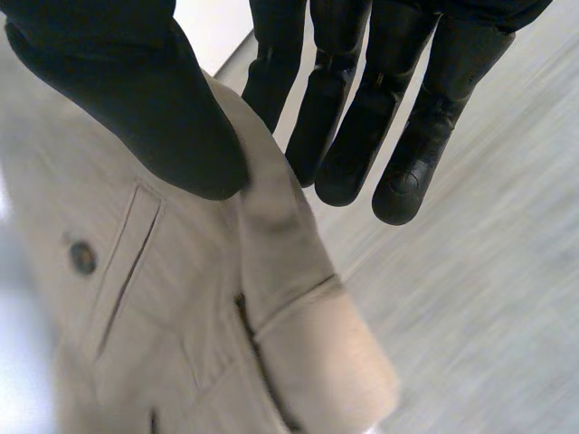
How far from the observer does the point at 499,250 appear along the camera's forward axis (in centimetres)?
54.0

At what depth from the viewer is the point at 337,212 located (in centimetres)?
67.0

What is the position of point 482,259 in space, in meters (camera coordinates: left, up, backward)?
(-0.304, -0.070, -0.548)

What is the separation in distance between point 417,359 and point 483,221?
0.242 m

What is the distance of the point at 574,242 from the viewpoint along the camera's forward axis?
0.502 meters

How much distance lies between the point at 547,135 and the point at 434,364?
1.297 feet

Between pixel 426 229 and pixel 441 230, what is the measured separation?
0.074ft

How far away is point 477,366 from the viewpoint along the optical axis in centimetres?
52.3

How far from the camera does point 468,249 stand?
1.837ft

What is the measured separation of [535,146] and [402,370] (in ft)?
1.338

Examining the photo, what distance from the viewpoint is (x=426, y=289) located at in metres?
0.575

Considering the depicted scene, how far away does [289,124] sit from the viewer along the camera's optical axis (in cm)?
76.1

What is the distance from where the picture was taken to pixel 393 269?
23.75 inches

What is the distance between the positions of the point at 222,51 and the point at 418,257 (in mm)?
646

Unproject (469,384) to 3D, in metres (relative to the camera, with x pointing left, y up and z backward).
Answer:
(-0.270, -0.253, -0.522)

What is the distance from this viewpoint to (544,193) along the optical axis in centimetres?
53.0

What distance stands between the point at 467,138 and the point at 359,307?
0.340 metres

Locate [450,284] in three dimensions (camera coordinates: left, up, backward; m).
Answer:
(-0.259, -0.111, -0.561)
